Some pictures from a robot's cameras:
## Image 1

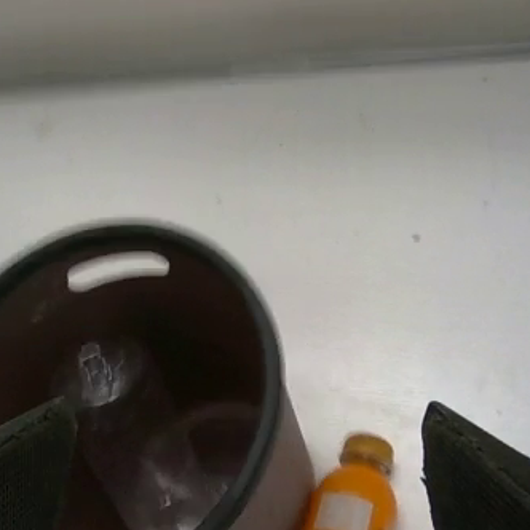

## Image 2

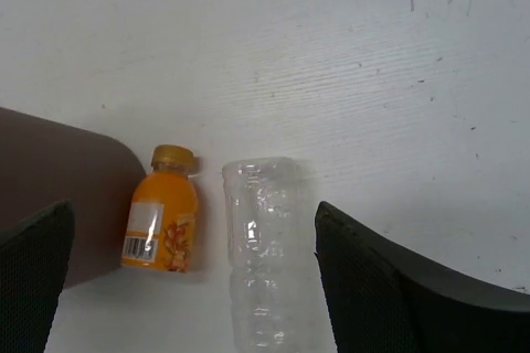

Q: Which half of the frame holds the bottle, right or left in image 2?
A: left
